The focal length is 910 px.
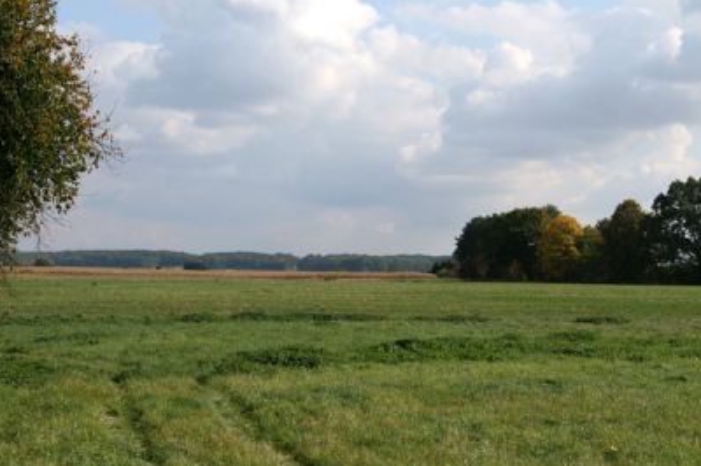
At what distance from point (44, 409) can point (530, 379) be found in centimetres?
1087

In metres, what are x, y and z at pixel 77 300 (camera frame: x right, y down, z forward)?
(-16.86, 4.16, 57.58)

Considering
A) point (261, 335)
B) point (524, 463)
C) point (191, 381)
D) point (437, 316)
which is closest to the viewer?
point (524, 463)

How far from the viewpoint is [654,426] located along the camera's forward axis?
15450mm

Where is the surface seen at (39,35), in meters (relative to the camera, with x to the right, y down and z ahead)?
(-6.83, -4.34, 20.27)

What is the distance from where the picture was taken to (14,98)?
19486 millimetres

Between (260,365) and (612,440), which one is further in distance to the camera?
(260,365)

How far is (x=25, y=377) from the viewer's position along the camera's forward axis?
67.2ft

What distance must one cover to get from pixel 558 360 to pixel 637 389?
621 centimetres

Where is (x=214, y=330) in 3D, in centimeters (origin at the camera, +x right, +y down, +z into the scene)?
(-528, 379, 3597)

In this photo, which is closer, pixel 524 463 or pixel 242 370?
pixel 524 463

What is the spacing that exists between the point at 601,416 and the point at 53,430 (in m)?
9.41

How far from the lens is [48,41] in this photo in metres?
20.5

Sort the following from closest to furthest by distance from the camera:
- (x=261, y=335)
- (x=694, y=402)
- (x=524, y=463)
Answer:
(x=524, y=463)
(x=694, y=402)
(x=261, y=335)

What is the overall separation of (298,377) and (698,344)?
14.6m

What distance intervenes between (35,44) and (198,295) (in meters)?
49.2

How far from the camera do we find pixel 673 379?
847 inches

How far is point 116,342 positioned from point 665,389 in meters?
18.1

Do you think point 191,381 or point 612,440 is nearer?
point 612,440

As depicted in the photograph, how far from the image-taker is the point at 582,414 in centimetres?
1667

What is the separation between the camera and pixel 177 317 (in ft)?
142

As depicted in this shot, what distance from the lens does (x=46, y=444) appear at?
13452 mm

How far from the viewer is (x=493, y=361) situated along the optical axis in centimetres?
2567
